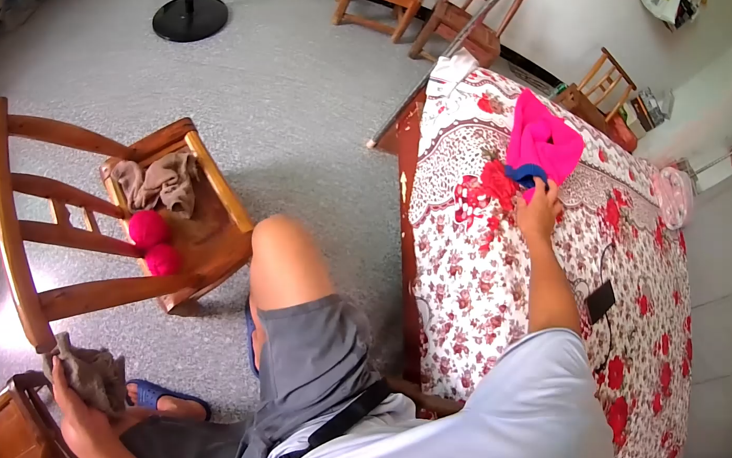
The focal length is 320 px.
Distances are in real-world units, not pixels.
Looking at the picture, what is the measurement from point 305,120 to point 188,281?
0.78 meters

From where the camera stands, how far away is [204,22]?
42.56 inches

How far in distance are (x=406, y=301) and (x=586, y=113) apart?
1.64 metres

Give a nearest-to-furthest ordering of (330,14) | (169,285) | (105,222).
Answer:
(169,285) < (105,222) < (330,14)

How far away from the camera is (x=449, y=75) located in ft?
2.48

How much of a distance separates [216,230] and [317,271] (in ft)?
0.80

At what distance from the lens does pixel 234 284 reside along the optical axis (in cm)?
86.3

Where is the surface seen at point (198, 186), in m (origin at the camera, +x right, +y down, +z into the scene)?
(-0.361, -0.086, 0.624)

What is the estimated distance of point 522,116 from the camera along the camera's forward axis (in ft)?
2.43

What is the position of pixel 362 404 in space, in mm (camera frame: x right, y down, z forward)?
(-6, 273, 450)

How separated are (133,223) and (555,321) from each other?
71.9 cm

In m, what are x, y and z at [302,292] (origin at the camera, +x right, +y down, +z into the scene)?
(-0.104, 0.105, 0.513)

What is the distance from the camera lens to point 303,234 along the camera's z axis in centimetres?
54.4

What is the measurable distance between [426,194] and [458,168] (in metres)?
0.13

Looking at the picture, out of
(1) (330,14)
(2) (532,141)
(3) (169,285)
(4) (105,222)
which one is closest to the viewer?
(3) (169,285)

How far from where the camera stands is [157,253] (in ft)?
1.67

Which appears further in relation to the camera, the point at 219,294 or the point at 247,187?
the point at 247,187

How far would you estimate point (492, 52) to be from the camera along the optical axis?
1274 millimetres

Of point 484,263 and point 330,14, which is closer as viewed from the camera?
point 484,263

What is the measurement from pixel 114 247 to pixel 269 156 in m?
0.63

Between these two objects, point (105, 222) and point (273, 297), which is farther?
point (105, 222)

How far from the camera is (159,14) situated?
1.05 metres

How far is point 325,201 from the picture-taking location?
1.05 metres
